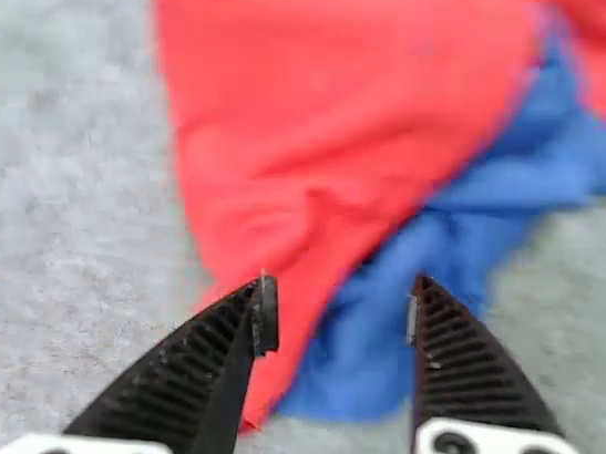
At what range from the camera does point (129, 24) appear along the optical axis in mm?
240

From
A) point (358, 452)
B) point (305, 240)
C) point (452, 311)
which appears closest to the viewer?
point (452, 311)

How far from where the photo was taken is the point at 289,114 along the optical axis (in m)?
0.199

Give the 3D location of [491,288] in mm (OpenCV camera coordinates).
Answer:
(86, 28, 232)

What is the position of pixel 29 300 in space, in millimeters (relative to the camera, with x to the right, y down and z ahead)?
(-123, 33, 227)

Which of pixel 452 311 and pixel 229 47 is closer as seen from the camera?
pixel 452 311

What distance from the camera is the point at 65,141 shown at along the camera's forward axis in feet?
0.767

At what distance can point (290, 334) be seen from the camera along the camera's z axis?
18.5cm

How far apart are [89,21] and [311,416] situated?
213 mm

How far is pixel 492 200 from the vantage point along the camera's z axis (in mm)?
216

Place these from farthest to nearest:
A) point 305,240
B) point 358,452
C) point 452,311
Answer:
point 358,452 > point 305,240 > point 452,311

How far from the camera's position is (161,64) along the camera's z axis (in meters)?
0.234

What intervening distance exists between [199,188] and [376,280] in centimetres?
8.0

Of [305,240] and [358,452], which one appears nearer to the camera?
[305,240]

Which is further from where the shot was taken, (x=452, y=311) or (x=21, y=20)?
(x=21, y=20)

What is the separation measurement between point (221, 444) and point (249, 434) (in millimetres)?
142

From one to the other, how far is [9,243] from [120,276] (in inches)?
2.08

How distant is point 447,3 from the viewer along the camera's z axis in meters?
0.191

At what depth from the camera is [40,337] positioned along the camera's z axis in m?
0.225

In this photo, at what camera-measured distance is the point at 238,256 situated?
0.630ft

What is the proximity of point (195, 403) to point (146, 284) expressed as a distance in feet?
0.497

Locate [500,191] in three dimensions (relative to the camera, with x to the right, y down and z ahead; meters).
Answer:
(0.084, -0.016, 0.217)
